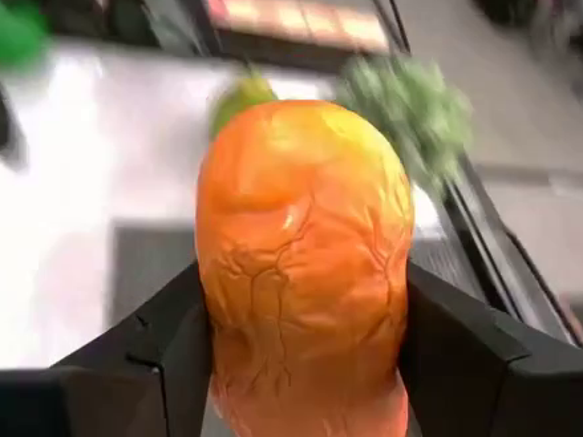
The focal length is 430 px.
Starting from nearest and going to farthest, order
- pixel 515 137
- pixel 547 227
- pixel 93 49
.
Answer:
pixel 93 49
pixel 547 227
pixel 515 137

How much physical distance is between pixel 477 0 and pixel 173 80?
3428mm

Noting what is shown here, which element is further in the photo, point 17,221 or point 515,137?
point 515,137

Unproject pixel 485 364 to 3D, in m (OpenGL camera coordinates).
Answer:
(0.029, -0.022, -0.065)

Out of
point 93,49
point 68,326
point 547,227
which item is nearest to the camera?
point 68,326

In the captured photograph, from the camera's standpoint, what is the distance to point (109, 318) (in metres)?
0.32

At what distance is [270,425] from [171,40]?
0.52 m

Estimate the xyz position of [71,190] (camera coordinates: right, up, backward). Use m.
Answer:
(-0.197, 0.025, -0.373)

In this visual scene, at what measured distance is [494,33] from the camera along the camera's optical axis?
322.6 centimetres

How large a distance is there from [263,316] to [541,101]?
3.29m

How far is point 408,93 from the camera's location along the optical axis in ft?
1.23

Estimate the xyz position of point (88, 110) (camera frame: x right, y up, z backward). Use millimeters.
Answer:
(-212, 112, -434)

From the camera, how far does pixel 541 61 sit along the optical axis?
10.542ft

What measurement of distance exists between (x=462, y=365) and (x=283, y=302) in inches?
1.26

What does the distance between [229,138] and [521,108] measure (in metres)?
3.04

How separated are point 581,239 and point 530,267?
198.0 centimetres

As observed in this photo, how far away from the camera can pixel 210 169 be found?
88 millimetres

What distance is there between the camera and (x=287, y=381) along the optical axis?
0.285 ft

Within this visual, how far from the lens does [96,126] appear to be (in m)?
0.42

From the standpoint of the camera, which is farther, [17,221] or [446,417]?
[17,221]

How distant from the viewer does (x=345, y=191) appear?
82mm

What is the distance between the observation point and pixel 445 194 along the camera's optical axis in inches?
20.50

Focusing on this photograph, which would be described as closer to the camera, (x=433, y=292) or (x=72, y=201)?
(x=433, y=292)
